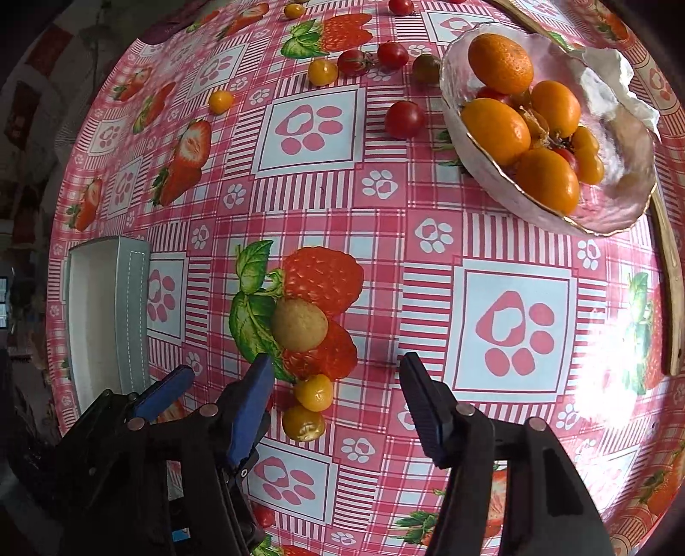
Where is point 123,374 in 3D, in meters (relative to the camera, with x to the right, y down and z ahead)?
(-0.178, 0.069, 0.160)

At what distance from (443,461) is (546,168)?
0.399 feet

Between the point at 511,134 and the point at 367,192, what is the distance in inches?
3.28

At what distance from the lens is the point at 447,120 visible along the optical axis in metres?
0.092

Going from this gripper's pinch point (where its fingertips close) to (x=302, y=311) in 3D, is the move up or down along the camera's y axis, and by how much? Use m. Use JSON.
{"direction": "up", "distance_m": 0.027}

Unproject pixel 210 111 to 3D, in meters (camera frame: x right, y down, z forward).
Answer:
(-0.114, -0.165, 0.179)

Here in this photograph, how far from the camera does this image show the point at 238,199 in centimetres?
16.2

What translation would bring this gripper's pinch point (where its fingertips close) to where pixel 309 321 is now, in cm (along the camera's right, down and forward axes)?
(-1.3, -2.3, -0.8)

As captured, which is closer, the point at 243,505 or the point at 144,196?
the point at 243,505

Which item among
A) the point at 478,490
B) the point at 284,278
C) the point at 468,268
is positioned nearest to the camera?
the point at 478,490

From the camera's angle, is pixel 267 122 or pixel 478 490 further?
pixel 267 122

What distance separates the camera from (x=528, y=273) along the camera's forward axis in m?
0.109

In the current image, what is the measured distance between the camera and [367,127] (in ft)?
0.450

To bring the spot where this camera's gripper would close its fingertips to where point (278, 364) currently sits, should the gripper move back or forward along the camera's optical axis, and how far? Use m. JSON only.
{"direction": "forward", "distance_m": 0.020}

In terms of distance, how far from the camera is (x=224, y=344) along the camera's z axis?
0.163 metres

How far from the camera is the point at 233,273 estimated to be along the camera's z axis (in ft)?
0.529

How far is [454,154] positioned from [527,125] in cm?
4.8

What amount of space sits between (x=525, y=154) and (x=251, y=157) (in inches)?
6.62

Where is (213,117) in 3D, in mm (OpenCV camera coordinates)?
(-108, -155, 178)

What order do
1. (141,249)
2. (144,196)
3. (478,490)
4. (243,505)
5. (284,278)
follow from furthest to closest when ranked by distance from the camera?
(144,196)
(141,249)
(284,278)
(243,505)
(478,490)

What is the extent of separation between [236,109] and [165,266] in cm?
14.5

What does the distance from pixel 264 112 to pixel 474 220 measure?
0.542 feet

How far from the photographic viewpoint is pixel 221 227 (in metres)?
0.166

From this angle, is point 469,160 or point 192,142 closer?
point 469,160

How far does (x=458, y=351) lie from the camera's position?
0.394 feet

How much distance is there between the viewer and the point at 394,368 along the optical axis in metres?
0.129

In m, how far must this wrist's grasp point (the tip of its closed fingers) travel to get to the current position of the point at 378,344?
0.023
